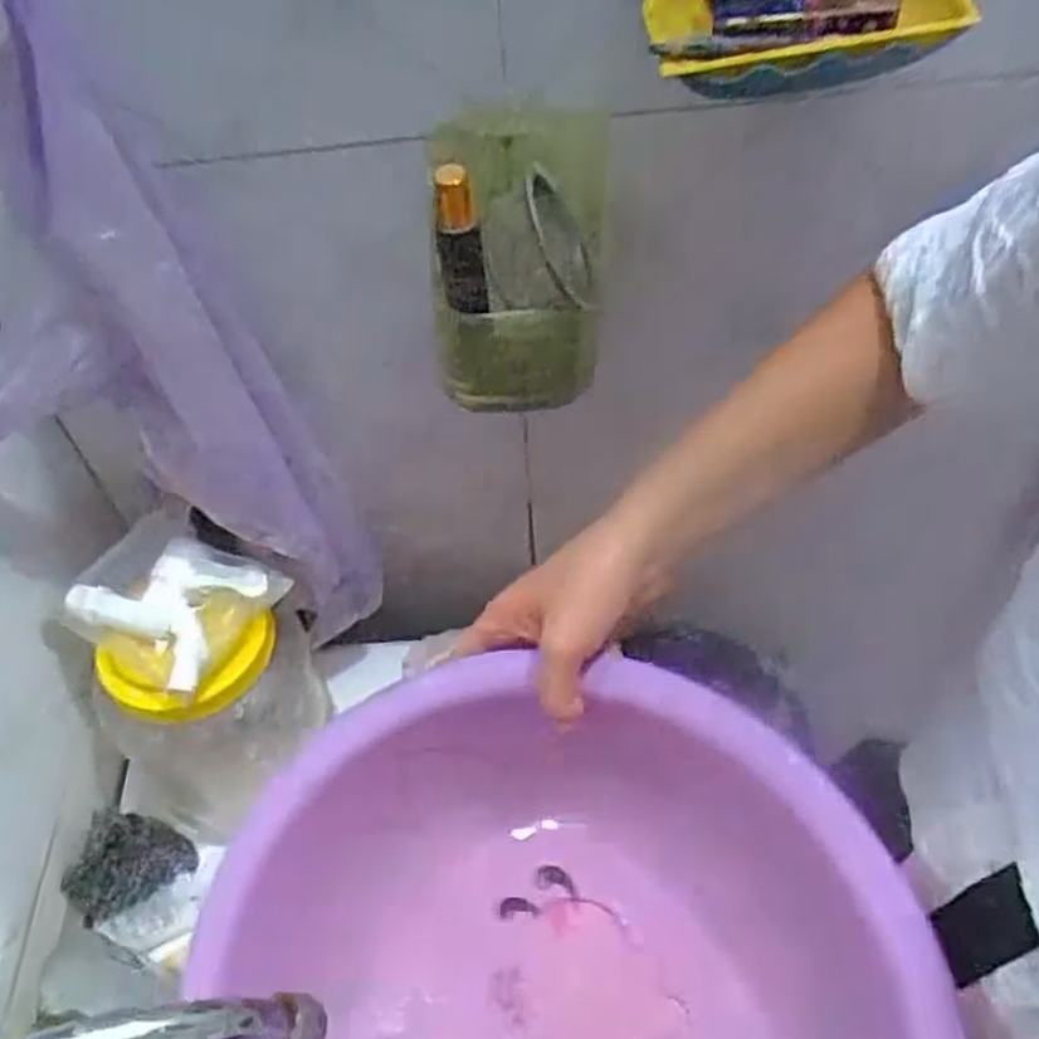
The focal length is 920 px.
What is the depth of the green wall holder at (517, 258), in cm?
48.7
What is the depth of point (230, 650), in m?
0.52
